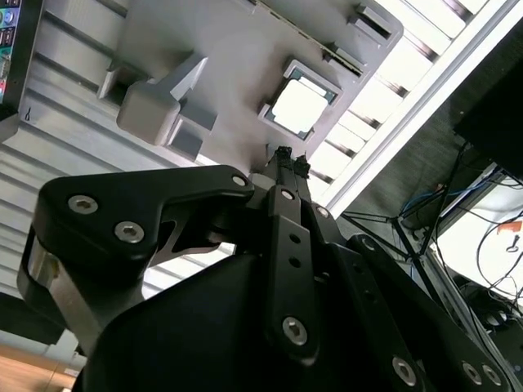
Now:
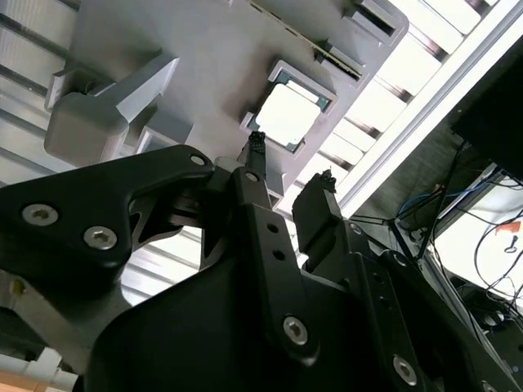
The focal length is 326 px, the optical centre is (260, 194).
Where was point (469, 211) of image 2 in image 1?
[471, 210]
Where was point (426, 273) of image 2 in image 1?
[429, 270]
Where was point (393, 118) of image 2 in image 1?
[391, 111]
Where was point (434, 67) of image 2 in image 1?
[426, 66]
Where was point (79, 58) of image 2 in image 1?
[124, 57]
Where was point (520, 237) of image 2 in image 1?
[521, 236]
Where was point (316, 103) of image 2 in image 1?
[324, 96]
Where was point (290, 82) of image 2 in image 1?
[302, 78]
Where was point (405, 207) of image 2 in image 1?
[408, 206]
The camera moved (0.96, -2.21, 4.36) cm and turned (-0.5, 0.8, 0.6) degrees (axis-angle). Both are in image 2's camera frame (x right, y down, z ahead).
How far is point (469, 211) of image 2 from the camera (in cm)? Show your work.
In image 1: (471, 210)
Lens distortion: small
Without the rotation = (471, 210) rotated by (0.5, -0.8, -0.6) degrees = (465, 205)
Shift in y = 205 − 211 = -6 px, too small to triangulate
Estimated depth ≈ 122.2 cm
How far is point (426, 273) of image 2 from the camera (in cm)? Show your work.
In image 1: (429, 270)
Lens distortion: small
Without the rotation = (429, 270) rotated by (0.5, -0.8, -0.6) degrees = (424, 265)
Shift in y = 265 − 273 = -8 px, too small to triangulate
Estimated depth ≈ 110.0 cm
